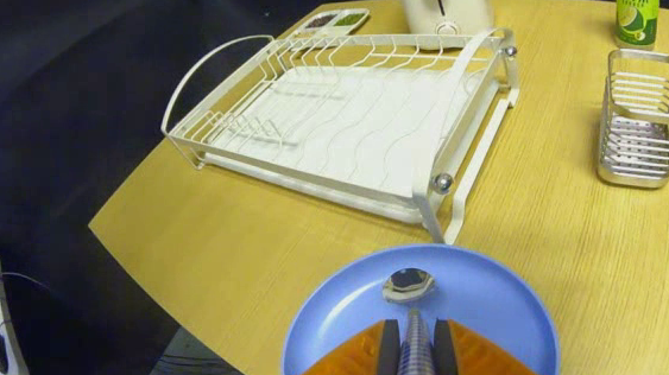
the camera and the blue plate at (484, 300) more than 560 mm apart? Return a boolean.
False
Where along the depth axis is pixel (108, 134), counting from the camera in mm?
Roughly 936 mm
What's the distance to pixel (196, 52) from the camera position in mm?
Roughly 1022 mm
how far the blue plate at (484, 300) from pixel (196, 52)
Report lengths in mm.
Roughly 1073 mm
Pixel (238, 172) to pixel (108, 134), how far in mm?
Roughly 683 mm
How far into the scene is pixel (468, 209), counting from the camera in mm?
Roughly 320 mm
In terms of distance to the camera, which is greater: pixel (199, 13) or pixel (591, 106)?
Pixel (199, 13)
